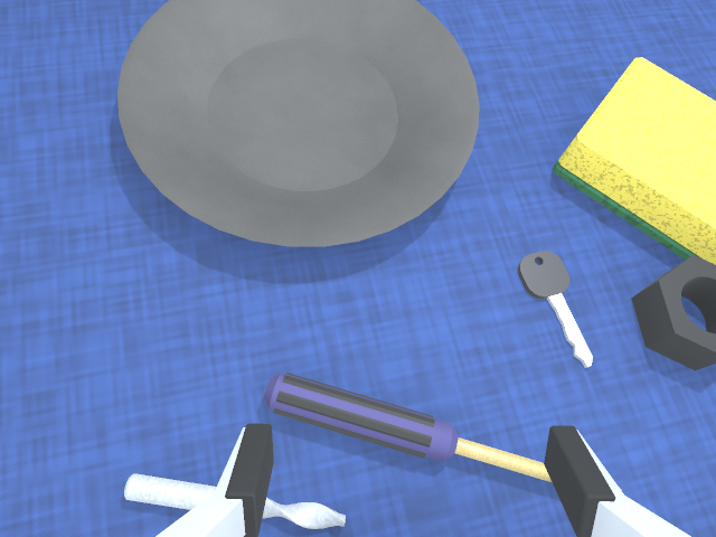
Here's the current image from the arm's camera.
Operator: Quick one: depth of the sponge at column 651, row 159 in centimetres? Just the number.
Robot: 23.9
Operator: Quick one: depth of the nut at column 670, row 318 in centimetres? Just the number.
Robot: 21.8
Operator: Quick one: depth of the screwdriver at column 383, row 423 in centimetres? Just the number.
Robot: 19.6
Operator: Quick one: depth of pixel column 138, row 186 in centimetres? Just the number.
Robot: 24.1
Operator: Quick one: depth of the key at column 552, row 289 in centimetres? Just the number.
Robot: 23.7
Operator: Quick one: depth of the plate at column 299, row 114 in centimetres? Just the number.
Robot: 26.0
